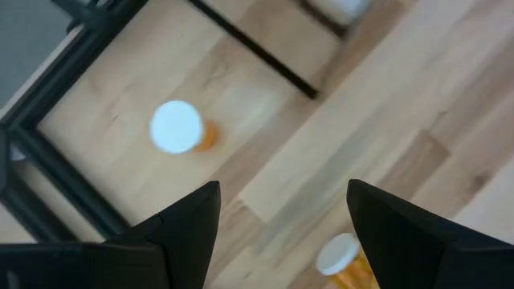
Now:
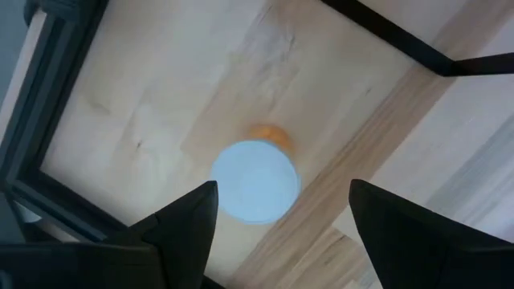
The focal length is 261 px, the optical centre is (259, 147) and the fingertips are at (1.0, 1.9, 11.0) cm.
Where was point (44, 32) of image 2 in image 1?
[78, 36]
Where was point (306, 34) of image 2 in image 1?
[236, 66]
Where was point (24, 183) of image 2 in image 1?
[23, 129]
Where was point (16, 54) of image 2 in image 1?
[53, 47]
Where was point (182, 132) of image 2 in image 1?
[147, 113]
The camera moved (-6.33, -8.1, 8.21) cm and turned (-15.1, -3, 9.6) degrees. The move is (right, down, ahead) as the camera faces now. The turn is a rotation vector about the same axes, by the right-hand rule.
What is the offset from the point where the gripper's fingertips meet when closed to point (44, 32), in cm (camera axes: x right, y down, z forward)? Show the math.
Same point in image 1: (78, 36)
Lens distortion: small
Without the rotation = (78, 36) rotated by (15.1, 3, -9.6) degrees = (50, -14)
Parallax in y = -14 - 32 = -46 px
Pixels from centre = -14 - 147 = -161 px
Depth = (focal length · move down - pixels from centre · move ahead) / parallax = (261 · (-8.1) - (-161) · 8.21) / (-46) = (-2114.1 - (-1321.81)) / (-46) = -792.29 / (-46) = 17.2 cm
Right of the camera ≈ -14.4 cm
Down from the camera ≈ -7.7 cm
Offset = (right, down, depth) - fingertips = (-14.4, -7.7, 17.2) - (1.0, 1.9, 11.0) = (-15.4, -9.6, 6.2) cm
Would the fingertips close on that exact spot? no
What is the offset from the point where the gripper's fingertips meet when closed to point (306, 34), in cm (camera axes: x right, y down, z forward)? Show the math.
Same point in image 1: (236, 66)
Lens distortion: small
Without the rotation = (236, 66) rotated by (15.1, 3, -9.6) degrees = (227, -13)
Parallax in x = 227 - 306 = -79 px
Pixels from centre = 227 - 259 = -32 px
Depth = (focal length · move right - pixels from centre · move ahead) / parallax = (261 · (-6.33) - (-32) · 8.21) / (-79) = (-1652.13 - (-262.72)) / (-79) = -1389.41 / (-79) = 17.6 cm
Right of the camera = (x - centre x) · depth / focal length = (306 - 259) · 17.6 / 261 = 3.2 cm
Down from the camera = (y - centre y) · depth / focal length = (34 - 147) · 17.6 / 261 = -7.6 cm
Offset = (right, down, depth) - fingertips = (3.2, -7.6, 17.6) - (1.0, 1.9, 11.0) = (2.2, -9.5, 6.6) cm
Would the fingertips close on that exact spot? no
